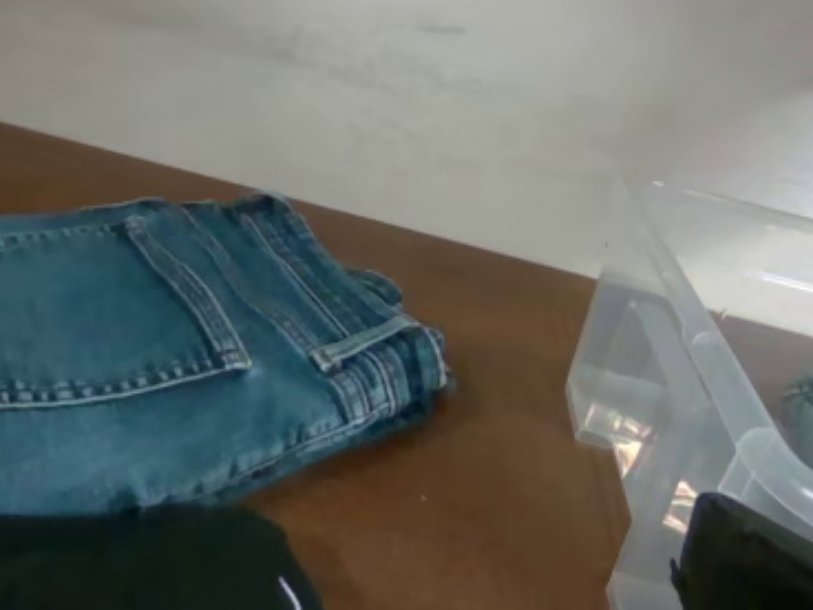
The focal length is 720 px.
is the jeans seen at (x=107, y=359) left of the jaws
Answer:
Yes
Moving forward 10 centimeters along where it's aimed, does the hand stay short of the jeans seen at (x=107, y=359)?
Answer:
Yes
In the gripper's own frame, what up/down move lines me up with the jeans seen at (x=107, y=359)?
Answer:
Down: 9.5 centimeters
